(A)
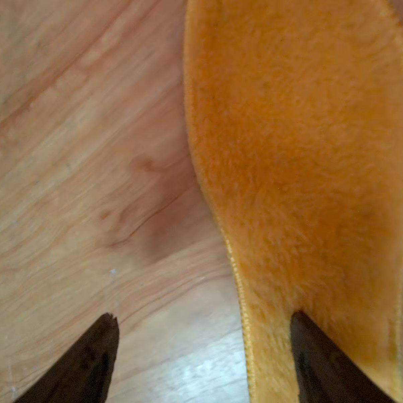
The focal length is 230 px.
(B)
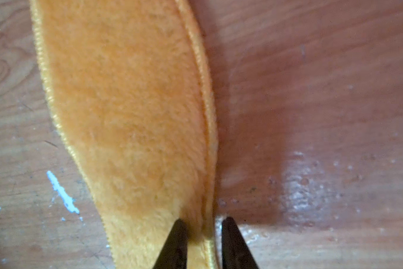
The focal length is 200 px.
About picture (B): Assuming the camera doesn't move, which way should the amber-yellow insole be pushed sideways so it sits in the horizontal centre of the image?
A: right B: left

A

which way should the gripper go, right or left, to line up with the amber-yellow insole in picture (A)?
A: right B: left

A

